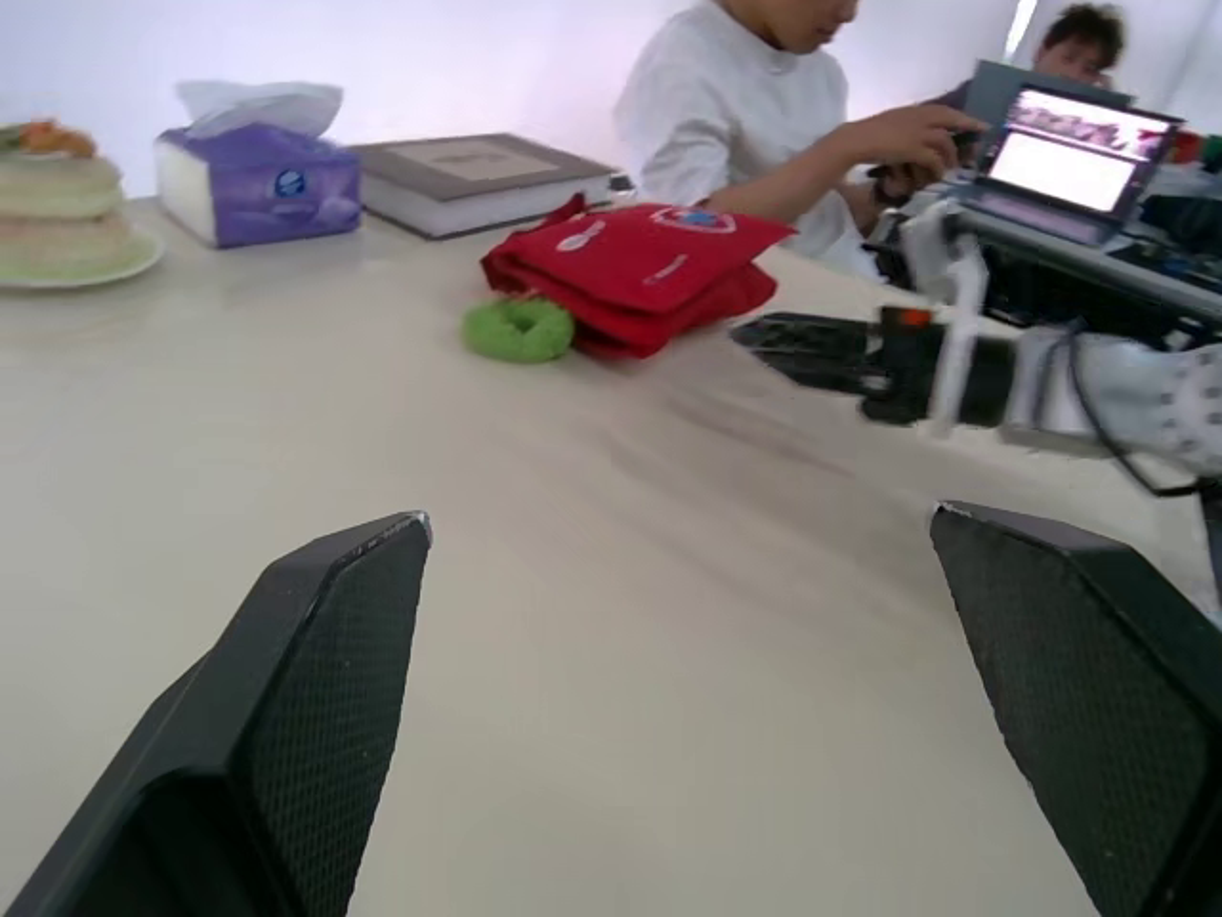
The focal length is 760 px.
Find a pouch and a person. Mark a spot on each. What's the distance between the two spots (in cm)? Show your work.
Pouch: pixel (640, 266), depth ~ 49.6 cm
Person: pixel (764, 96), depth ~ 105.6 cm
Gap in the image plane ~ 43.9 cm
Depth gap = 105.6 - 49.6 = 56.0 cm
Total distance = sqrt(gap in the image plane**2 + depth gap**2) = sqrt(43.9**2 + 56.0**2) = 71.2 cm
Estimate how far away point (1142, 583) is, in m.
0.070
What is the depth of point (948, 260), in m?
0.381
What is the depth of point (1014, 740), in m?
0.085
